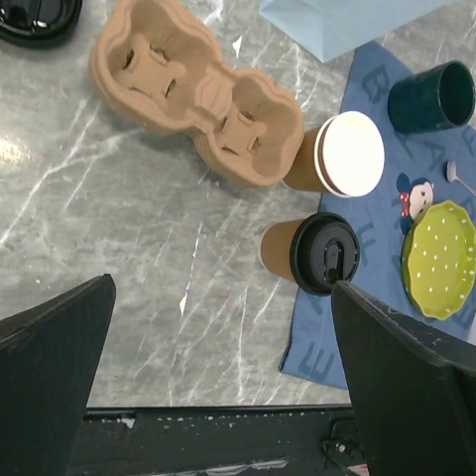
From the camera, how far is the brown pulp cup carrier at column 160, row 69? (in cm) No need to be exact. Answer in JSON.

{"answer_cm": 38}

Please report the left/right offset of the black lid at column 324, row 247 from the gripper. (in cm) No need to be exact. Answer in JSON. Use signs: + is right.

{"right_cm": 9}

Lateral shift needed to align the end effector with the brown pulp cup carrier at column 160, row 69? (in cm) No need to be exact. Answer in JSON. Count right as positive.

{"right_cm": -7}

